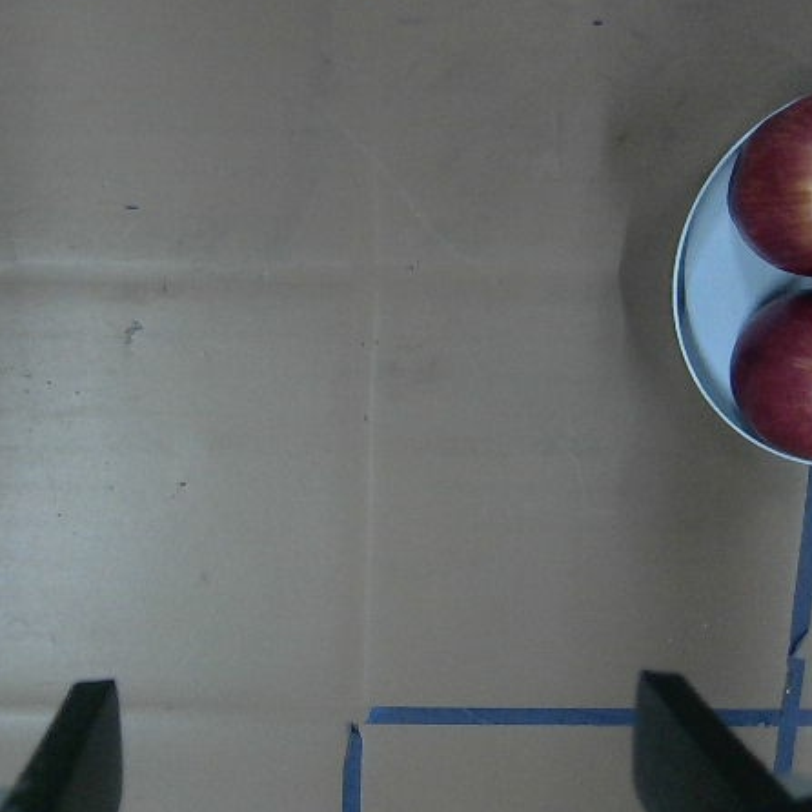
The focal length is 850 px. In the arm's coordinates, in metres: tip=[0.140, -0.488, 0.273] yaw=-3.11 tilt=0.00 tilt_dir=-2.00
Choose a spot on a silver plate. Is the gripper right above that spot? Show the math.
Silver plate: pixel (698, 299)
Where the gripper would land: (336, 455)
Offset right in the picture: about 0.174 m
Offset up in the picture: about 0.074 m
Picture right, in the arm's axes = (cos(yaw), sin(yaw)) = (cos(-3.11), sin(-3.11)) = (-1.000, -0.032)
Picture up, in the arm's axes = (-sin(yaw), cos(yaw)) = (0.032, -1.000)
Move = offset right * picture right + offset up * picture up = 0.174 * (-1.000, -0.032) + 0.074 * (0.032, -1.000) = (-0.172, -0.080) m
Goal = tip + move = (0.140, -0.488) + (-0.172, -0.080) = (-0.032, -0.568) m
Distance to move = sqrt((-0.172)^2 + (-0.080)^2) = 0.190 m
Lined up (within 0.02 m)? 0.190 >= 0.02, so no
